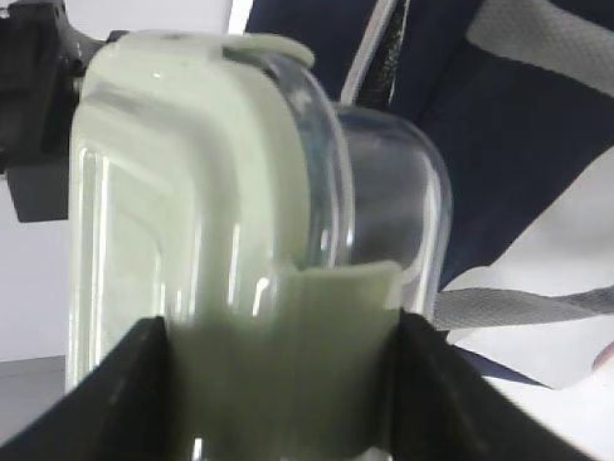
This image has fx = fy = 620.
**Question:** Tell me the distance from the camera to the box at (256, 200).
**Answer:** 98 millimetres

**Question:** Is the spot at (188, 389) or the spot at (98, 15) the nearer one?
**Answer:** the spot at (188, 389)

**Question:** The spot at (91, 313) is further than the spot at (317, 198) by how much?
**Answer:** 54 millimetres

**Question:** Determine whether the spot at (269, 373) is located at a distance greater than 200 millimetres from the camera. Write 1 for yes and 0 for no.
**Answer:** 0

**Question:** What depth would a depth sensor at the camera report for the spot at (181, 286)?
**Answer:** 107 millimetres

